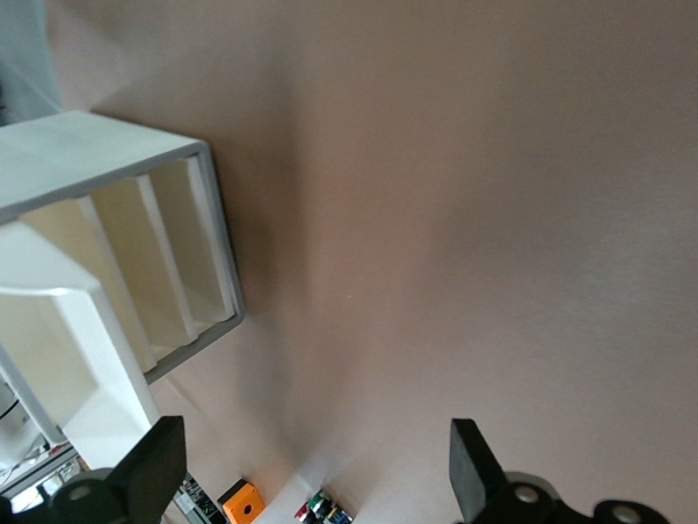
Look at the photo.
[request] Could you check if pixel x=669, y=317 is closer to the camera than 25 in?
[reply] Yes.
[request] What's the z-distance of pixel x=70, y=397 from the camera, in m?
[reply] 0.514 m.
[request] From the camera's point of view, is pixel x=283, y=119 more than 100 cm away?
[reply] No.
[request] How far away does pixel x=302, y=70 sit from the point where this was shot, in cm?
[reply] 40.0 cm.
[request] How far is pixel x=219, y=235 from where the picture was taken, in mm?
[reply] 600 mm.
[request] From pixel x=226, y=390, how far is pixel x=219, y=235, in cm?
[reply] 41.4 cm.
